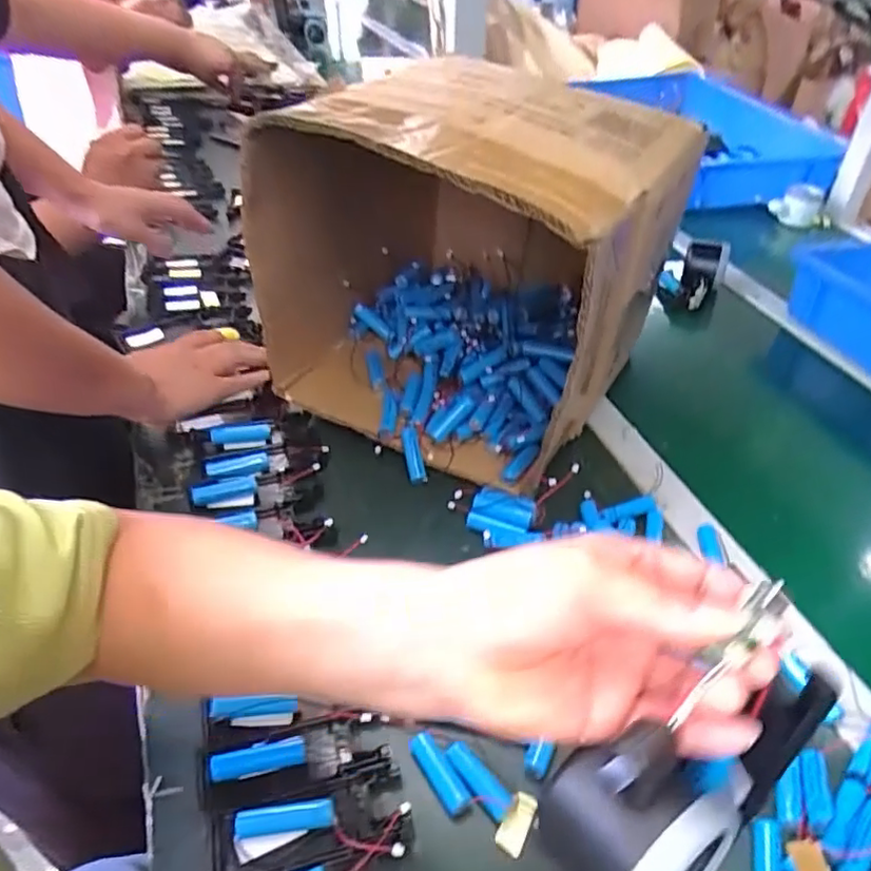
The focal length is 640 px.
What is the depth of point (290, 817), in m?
0.339
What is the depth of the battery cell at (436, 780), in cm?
37.8
